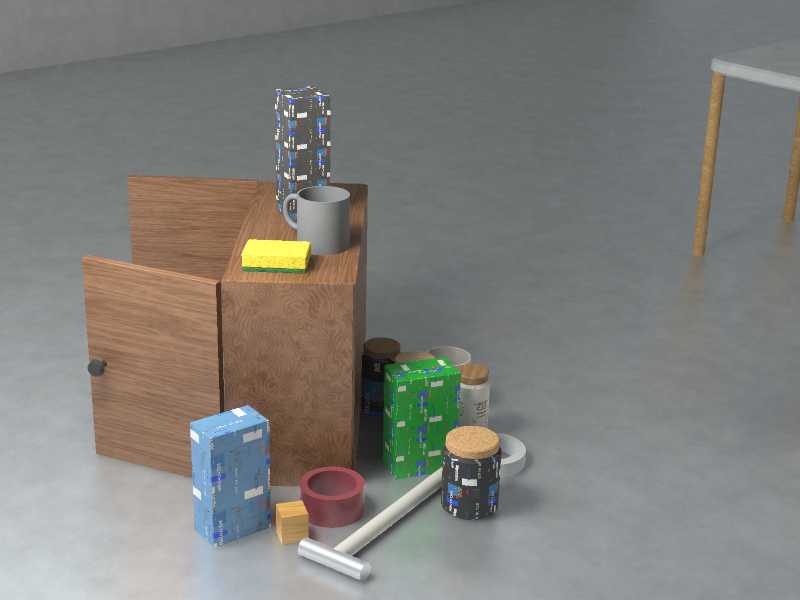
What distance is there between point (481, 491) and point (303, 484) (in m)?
0.270

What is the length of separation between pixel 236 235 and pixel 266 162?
4.184 ft

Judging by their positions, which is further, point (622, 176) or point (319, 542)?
point (622, 176)

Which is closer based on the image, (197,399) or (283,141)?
(197,399)

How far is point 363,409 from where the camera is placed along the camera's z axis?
2351 mm

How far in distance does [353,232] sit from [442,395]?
30.9 centimetres

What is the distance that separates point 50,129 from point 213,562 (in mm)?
2368

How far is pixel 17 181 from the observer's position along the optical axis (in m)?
3.515

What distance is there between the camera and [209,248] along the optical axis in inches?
97.97

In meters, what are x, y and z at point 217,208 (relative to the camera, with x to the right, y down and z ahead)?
(-0.335, -0.168, 2.457)

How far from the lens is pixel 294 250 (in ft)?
6.668

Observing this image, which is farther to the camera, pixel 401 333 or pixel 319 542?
pixel 401 333

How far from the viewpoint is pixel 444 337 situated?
266.1 centimetres

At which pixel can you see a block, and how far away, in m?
(292,522), 1.955 m

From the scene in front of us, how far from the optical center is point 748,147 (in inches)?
156.40

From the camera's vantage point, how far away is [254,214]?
7.440 feet

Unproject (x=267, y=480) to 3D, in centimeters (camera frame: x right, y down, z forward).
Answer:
(-19.5, 26.6, 197.5)

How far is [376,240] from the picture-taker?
10.385 ft
